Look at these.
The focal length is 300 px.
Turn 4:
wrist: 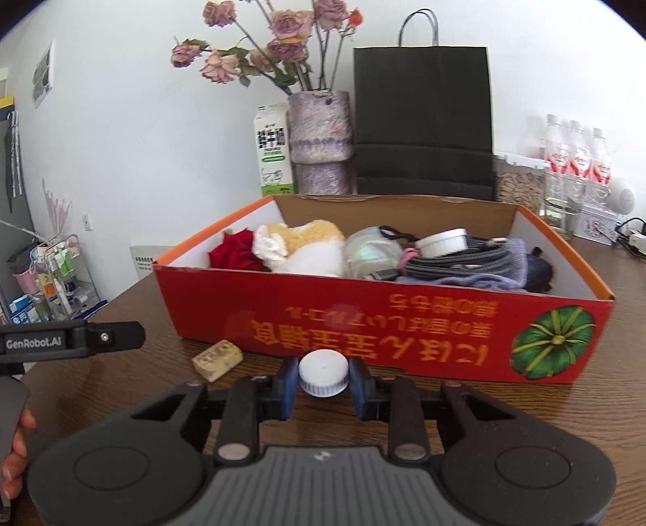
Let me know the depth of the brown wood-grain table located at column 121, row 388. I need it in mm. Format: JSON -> {"estimate_mm": 189}
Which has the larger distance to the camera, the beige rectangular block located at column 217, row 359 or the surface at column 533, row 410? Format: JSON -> {"estimate": "beige rectangular block located at column 217, row 359"}
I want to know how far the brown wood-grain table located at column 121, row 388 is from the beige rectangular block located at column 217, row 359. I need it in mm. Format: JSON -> {"estimate_mm": 91}
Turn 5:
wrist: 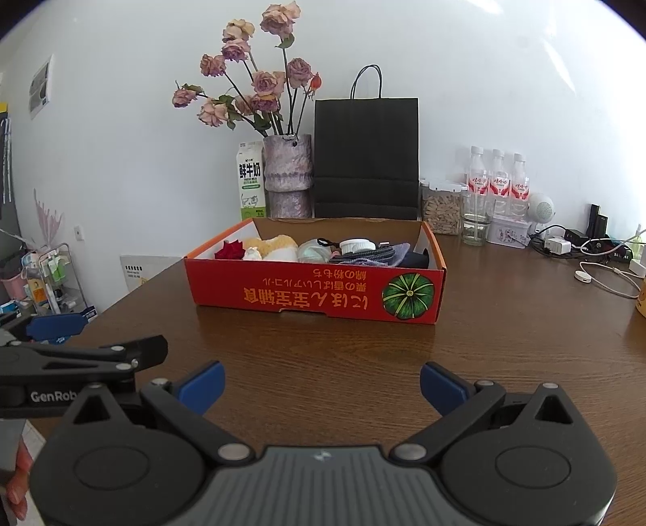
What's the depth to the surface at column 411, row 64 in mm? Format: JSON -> {"estimate_mm": 591}
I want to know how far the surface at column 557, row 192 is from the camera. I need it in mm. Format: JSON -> {"estimate_mm": 620}
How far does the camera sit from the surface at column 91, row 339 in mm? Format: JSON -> {"estimate_mm": 321}
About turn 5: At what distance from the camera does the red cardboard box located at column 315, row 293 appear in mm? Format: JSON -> {"estimate_mm": 348}
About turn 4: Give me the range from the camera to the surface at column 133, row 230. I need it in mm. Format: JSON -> {"estimate_mm": 1007}
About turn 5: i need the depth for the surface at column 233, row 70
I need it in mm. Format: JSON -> {"estimate_mm": 700}
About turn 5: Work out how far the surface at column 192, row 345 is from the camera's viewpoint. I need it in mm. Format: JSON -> {"estimate_mm": 317}
